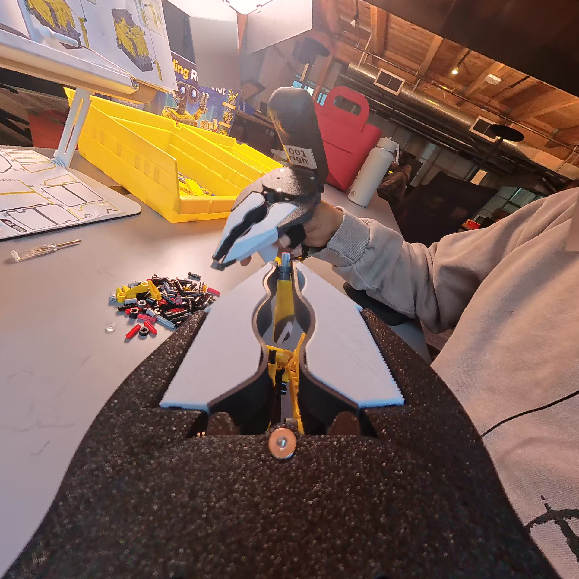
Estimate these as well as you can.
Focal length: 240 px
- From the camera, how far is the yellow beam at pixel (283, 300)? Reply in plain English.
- Roughly 14.4 centimeters.
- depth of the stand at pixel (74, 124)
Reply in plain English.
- It's 32.6 centimeters away.
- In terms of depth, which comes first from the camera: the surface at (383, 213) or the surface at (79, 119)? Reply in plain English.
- The surface at (79, 119) is the nearer one.
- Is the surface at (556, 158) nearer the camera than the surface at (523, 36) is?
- no
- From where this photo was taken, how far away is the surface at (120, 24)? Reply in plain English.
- The depth is 28.9 centimeters.
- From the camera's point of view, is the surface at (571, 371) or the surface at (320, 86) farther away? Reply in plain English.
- That would be the surface at (320, 86).
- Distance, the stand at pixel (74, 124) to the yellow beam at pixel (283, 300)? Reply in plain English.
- They're about 40.9 centimeters apart.
